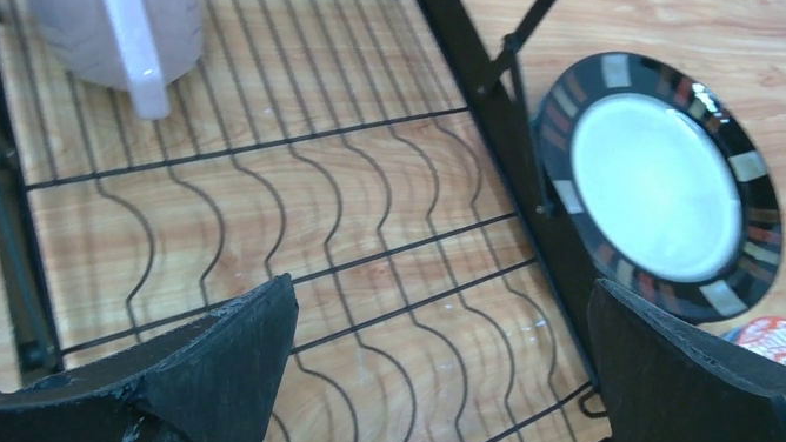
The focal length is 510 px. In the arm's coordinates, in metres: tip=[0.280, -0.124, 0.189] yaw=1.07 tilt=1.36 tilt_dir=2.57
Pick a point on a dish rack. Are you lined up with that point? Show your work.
Dish rack: pixel (348, 87)
Where the gripper would land, going straight down: (344, 381)
Error right in the image ≈ -0.019 m
Error up in the image ≈ 0.213 m
Image right, in the arm's axes = (cos(yaw), sin(yaw)) = (cos(1.07), sin(1.07)) = (0.480, 0.877)
Image up, in the arm's axes = (-sin(yaw), cos(yaw)) = (-0.877, 0.480)
Move = error right · image right + error up · image up = -0.019 · (0.480, 0.877) + 0.213 · (-0.877, 0.480) = (-0.196, 0.086) m
Target = tip + move = (0.280, -0.124) + (-0.196, 0.086) = (0.084, -0.038) m
Distance to move = √((-0.196)² + 0.086²) = 0.214 m
Lined up (within 0.02 m)? 0.214 ≥ 0.02, so no
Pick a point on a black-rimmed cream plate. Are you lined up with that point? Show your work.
Black-rimmed cream plate: pixel (651, 155)
Where the gripper would land, going straight down: (344, 381)
Error right in the image ≈ 0.222 m
Error up in the image ≈ 0.184 m
Image right, in the arm's axes = (cos(yaw), sin(yaw)) = (cos(1.07), sin(1.07)) = (0.480, 0.877)
Image up, in the arm's axes = (-sin(yaw), cos(yaw)) = (-0.877, 0.480)
Move = error right · image right + error up · image up = 0.222 · (0.480, 0.877) + 0.184 · (-0.877, 0.480) = (-0.055, 0.283) m
Target = tip + move = (0.280, -0.124) + (-0.055, 0.283) = (0.225, 0.159) m
Distance to move = √((-0.055)² + 0.283²) = 0.288 m
Lined up (within 0.02 m)? 0.288 ≥ 0.02, so no
